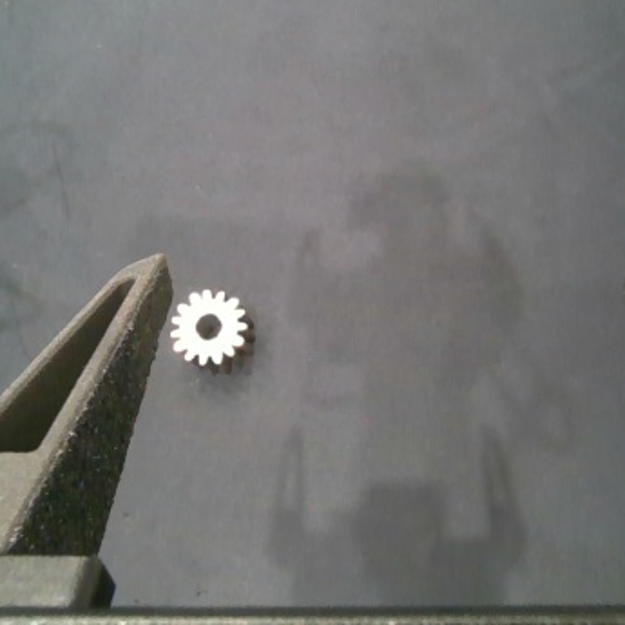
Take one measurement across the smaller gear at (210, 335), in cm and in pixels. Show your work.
Real span ≈ 3.9 cm
Edges: (197, 365), (226, 299)
Span in the image = sqrt((226 - 197)^2 + (365 - 299)^2) = 72 px
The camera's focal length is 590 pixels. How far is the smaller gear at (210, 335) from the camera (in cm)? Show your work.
Depth = focal length * real span / span in the image = 590 * 3.9 / 72 = 32.0 cm
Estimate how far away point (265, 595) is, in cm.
30.7
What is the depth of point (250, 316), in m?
0.350
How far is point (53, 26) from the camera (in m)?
0.414
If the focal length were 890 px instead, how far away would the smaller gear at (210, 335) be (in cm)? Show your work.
Depth = focal length * real span / span in the image = 890 * 3.9 / 72 = 48.2 cm
